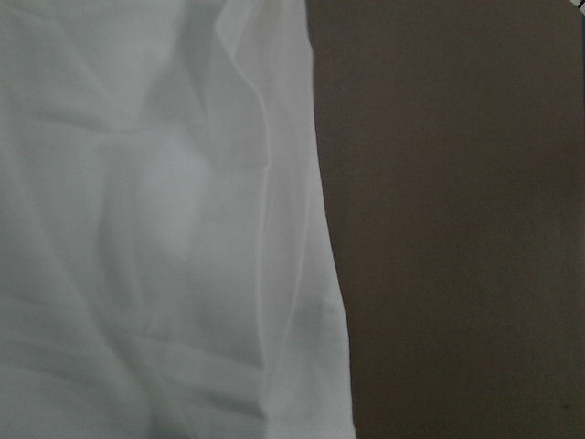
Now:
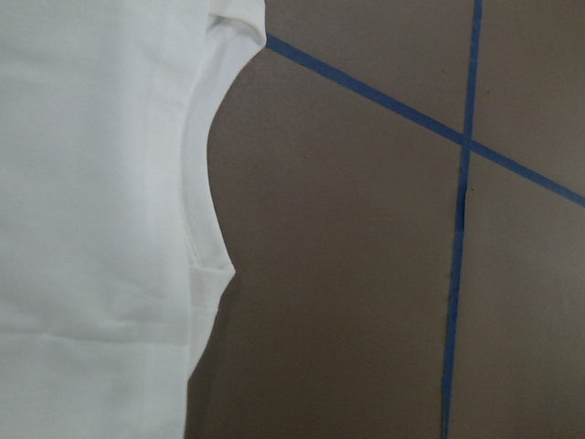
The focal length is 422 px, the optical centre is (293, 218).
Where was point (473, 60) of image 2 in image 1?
out of view
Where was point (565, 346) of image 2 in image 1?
out of view
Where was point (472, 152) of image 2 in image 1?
out of view
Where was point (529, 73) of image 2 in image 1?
out of view
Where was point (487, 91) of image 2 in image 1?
out of view
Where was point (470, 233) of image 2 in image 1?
out of view
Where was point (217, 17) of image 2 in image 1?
out of view
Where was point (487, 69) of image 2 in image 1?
out of view
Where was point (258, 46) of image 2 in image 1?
out of view
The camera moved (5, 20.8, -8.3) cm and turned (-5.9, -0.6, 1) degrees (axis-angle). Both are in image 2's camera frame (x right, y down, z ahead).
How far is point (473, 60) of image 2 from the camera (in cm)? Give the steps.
Same point in image 1: out of view, so can't triangulate
Depth by eye: about 37.0 cm
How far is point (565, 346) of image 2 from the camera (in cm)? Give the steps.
Same point in image 1: out of view, so can't triangulate
Depth by eye: about 37.5 cm
